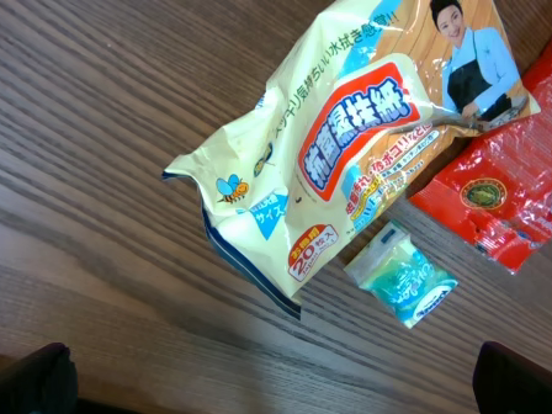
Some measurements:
(1) To drag the small teal packet at (391, 270) across to the red snack packet at (492, 195), does it go up or down in the image?
A) down B) up
Solution: B)
(2) Which side should the gripper move toward to increase its distance from the small teal packet at (391, 270)?
A) right B) left
Solution: B)
(3) hey, in this photo is the red snack packet at (492, 195) on the left or right side of the small teal packet at (391, 270)?
A) right B) left
Solution: A)
(4) do the fingertips overshoot the small teal packet at (391, 270) when the gripper goes 10cm forward?
A) No B) Yes
Solution: A)
(5) After a forward step of 25cm, would the gripper's fingertips sit beyond the red snack packet at (492, 195)?
A) Yes B) No
Solution: A)
